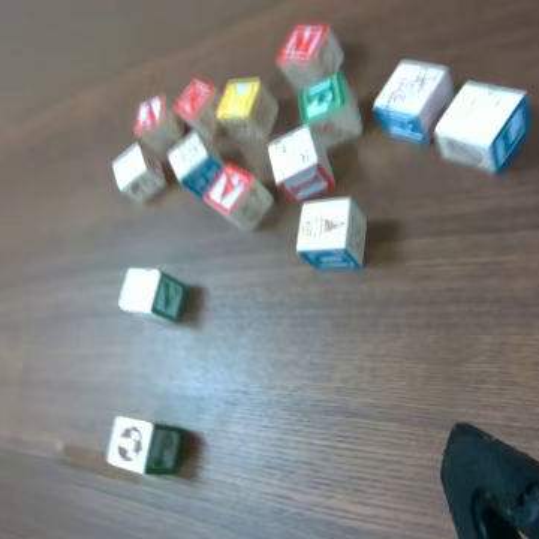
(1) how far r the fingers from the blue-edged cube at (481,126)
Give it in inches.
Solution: approximately 9.0 in
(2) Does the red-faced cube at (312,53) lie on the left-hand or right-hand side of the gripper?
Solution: right
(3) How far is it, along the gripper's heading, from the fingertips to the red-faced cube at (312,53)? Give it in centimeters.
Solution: approximately 28.6 cm
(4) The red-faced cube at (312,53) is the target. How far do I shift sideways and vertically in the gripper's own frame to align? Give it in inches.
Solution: right 2.6 in and up 2.7 in
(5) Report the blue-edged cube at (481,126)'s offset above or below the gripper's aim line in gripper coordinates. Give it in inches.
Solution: up 1.4 in
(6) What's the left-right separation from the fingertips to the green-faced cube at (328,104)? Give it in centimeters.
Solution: right 7.3 cm
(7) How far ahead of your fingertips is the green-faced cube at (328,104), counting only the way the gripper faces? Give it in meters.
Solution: approximately 0.247 m
